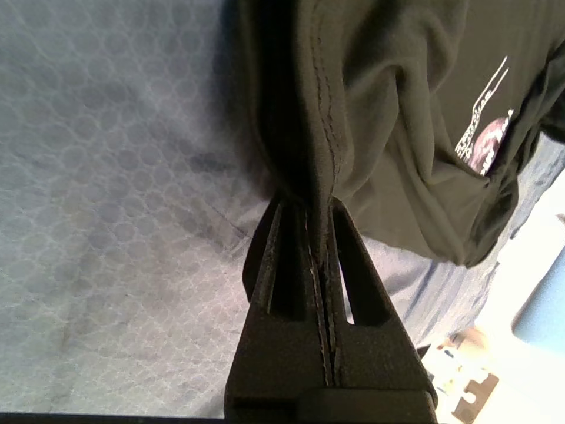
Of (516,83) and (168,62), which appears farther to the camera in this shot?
(516,83)

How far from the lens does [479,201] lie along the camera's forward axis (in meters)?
0.440

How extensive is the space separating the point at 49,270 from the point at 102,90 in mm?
57

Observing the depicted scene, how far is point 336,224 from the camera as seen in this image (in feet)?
0.376

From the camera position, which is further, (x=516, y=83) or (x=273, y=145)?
(x=516, y=83)

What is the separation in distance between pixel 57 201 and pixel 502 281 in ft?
4.105

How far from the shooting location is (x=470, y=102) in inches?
12.56

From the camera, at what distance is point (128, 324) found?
0.492 feet

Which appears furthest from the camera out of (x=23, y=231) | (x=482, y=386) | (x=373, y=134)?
(x=482, y=386)

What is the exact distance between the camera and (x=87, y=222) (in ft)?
0.389

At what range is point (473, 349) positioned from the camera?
1.522m

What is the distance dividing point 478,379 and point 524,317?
0.979 feet

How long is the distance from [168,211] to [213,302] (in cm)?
6.3

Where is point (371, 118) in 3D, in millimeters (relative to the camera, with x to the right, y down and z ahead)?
(41, -44, 181)

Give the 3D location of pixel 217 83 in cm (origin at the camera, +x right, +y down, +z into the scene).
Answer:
(-2.2, -4.4, 13.1)

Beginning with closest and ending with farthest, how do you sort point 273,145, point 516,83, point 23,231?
1. point 23,231
2. point 273,145
3. point 516,83

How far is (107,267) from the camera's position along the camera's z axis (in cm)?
13.1

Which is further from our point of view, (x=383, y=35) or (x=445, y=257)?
(x=445, y=257)

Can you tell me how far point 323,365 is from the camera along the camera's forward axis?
2.89 inches

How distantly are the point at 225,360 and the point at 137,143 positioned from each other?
0.146m

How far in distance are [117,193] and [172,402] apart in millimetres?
136

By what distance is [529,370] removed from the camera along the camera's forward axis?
148.0 centimetres

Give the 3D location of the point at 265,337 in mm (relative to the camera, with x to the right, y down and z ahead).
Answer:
(-4, 25, 77)
